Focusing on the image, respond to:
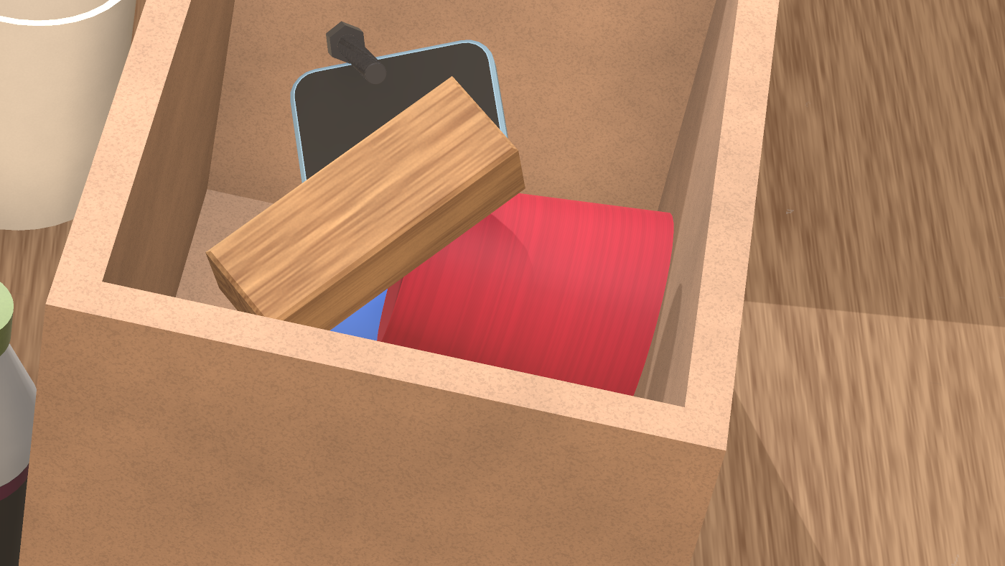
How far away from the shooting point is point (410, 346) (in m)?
1.089

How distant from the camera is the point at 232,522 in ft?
3.359

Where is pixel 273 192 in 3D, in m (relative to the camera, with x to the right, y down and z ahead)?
(-0.089, -0.036, 1.322)

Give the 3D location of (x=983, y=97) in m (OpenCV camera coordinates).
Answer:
(0.206, -0.080, 1.449)

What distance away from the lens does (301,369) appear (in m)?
0.974

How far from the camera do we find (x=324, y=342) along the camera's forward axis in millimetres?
977

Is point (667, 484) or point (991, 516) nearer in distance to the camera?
point (667, 484)

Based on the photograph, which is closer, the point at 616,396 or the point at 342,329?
the point at 616,396

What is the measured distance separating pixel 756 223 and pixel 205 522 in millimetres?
406

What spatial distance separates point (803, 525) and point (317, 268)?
11.40 inches

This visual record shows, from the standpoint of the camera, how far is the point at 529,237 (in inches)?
42.53

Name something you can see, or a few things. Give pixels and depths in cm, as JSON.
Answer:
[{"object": "block", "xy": [371, 213], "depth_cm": 104.9}]

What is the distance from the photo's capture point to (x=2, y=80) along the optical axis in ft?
4.075

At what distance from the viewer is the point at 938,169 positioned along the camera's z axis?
1411mm

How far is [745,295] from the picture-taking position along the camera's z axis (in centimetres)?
133.9

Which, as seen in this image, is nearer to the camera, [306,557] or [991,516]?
[306,557]

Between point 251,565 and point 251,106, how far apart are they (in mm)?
300

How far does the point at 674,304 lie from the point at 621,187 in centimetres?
19.2
